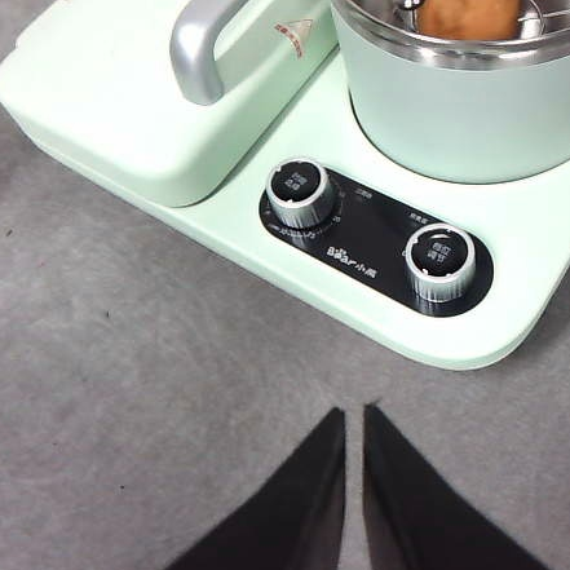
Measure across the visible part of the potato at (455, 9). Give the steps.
Physical size ≈ 4.6 cm
Edges: (419, 9), (518, 9)
Apparent size = 518 − 419 = 99 px
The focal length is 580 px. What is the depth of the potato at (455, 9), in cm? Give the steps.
Depth = focal length × physical size ÷ apparent size = 580 × 4.6 ÷ 99 = 26.9 cm
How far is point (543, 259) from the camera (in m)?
0.29
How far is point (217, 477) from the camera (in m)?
0.32
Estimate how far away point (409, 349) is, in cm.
27.8
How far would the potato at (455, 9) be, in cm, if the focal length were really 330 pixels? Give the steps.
Depth = focal length × physical size ÷ apparent size = 330 × 4.6 ÷ 99 = 15.3 cm
